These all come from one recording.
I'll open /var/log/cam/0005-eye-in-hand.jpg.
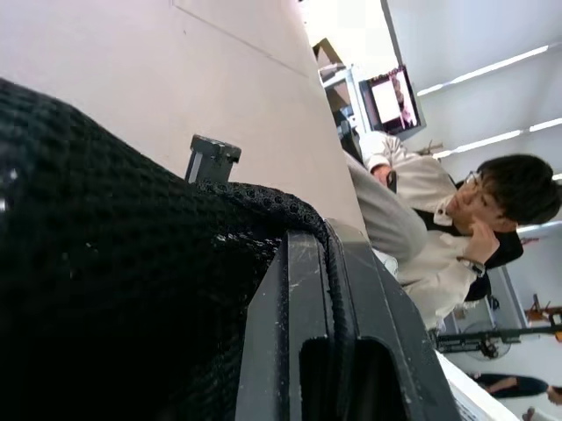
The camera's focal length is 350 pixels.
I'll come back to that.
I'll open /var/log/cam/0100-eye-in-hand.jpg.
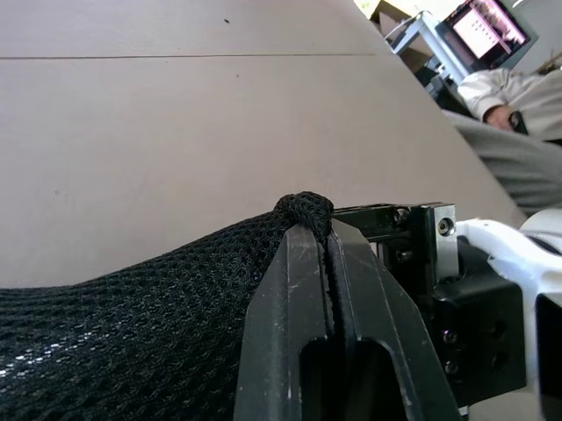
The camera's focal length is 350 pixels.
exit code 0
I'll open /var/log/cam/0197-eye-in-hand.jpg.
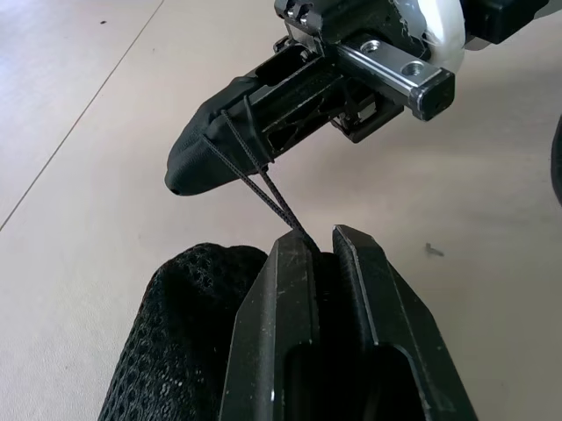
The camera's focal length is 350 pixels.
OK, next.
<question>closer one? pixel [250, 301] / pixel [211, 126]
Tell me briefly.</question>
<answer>pixel [250, 301]</answer>
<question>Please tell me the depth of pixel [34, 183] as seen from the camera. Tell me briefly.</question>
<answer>Looks like 17.9 cm.</answer>
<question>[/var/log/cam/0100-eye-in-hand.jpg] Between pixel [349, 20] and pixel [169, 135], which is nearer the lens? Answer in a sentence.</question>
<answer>It's pixel [169, 135].</answer>
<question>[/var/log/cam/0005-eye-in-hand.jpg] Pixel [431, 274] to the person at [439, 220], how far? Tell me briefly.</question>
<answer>About 15.1 cm, straight-line.</answer>
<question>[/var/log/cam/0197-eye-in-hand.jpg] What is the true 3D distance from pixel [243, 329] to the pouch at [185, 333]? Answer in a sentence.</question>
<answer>It comes to 2.3 cm.</answer>
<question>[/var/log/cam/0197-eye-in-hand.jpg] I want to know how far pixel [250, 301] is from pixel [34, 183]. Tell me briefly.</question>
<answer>~16.6 cm</answer>
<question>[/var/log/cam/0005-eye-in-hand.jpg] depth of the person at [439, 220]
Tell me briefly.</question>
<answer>Close to 93.9 cm.</answer>
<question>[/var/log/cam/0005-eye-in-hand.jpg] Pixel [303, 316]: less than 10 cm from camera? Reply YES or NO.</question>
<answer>YES</answer>
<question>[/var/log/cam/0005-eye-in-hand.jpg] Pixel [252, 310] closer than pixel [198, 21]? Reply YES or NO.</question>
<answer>YES</answer>
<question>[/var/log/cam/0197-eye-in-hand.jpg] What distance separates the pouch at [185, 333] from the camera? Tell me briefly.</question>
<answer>8.3 cm from the camera.</answer>
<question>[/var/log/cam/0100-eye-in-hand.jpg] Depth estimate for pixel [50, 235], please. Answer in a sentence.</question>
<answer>The depth is 13.5 cm.</answer>
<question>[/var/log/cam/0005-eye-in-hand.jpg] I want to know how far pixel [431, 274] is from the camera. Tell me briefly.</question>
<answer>Roughly 89.5 cm from the viewpoint.</answer>
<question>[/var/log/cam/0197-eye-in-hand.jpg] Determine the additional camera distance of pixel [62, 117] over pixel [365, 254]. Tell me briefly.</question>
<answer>13.3 cm farther.</answer>
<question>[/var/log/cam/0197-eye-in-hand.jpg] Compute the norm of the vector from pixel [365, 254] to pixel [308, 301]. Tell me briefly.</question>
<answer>1.7 cm or so.</answer>
